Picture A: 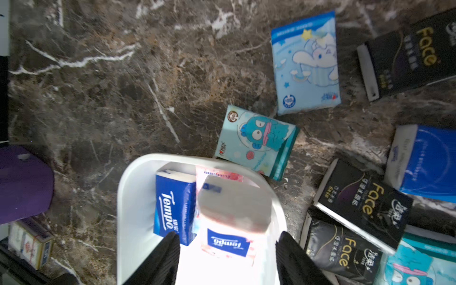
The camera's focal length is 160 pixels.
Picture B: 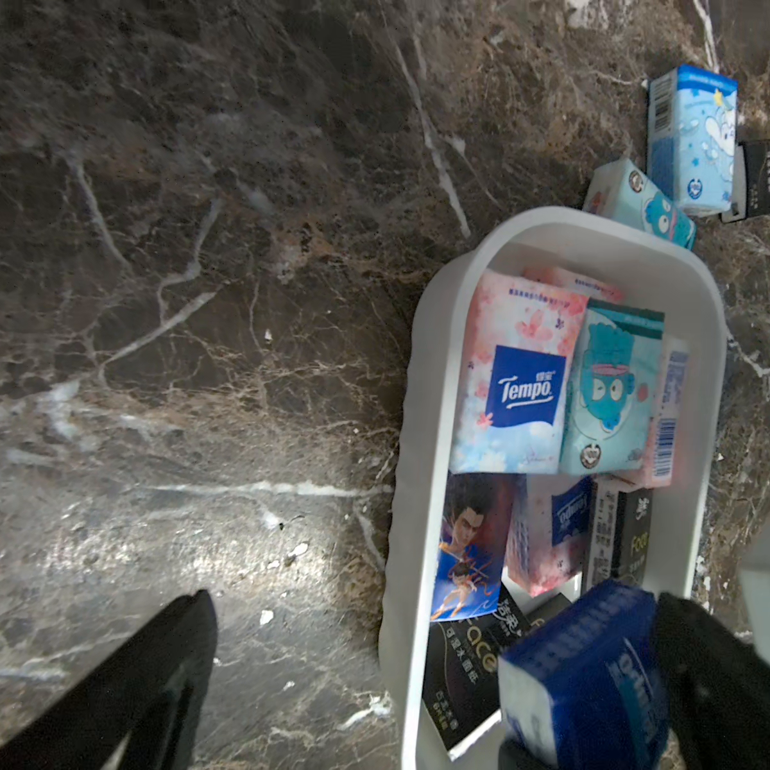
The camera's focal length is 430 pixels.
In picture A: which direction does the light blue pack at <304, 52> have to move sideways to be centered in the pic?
left

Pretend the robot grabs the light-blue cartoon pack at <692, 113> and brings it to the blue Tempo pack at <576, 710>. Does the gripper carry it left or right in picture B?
left

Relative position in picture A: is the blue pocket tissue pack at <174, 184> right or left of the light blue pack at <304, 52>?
left

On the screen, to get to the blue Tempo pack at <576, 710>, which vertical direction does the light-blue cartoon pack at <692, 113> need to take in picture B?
down

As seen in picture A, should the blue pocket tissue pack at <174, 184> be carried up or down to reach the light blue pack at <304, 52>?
up

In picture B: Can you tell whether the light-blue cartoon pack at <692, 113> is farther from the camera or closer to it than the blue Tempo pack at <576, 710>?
farther

